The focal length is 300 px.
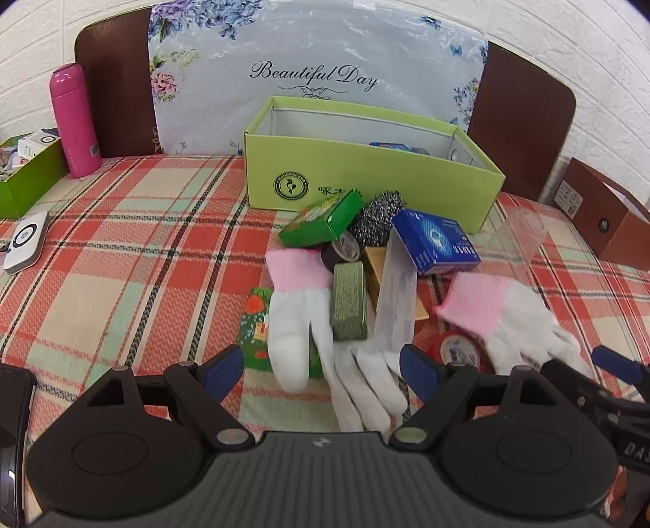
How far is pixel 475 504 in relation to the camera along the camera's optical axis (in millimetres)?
37

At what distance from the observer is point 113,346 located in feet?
0.63

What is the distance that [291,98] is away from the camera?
0.36 metres

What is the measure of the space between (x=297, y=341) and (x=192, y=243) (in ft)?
0.52

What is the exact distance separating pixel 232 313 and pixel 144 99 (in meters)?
0.38

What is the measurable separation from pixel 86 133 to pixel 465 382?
21.64 inches

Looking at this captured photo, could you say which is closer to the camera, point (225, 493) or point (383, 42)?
point (225, 493)

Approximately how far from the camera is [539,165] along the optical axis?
0.41 meters

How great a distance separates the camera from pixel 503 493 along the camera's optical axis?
0.121 ft

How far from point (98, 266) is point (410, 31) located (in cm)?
46.3

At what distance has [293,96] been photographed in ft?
1.19

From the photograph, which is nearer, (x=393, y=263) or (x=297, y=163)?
(x=393, y=263)

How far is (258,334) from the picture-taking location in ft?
0.65

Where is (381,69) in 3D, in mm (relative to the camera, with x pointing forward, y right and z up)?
(332, 82, 277)

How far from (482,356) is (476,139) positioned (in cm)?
35.7

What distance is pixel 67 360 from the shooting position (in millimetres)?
171

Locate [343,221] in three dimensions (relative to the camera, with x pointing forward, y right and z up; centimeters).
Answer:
(24.9, 1.9, 4.5)

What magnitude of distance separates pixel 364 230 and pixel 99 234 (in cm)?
28.6

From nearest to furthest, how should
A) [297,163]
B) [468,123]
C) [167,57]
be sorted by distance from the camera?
[297,163]
[167,57]
[468,123]

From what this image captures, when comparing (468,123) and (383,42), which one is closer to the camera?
(383,42)

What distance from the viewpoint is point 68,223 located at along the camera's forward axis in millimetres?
272

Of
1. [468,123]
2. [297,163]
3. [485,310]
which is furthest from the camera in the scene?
[468,123]

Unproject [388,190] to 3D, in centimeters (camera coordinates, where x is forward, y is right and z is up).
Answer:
(29.5, 6.9, 8.6)
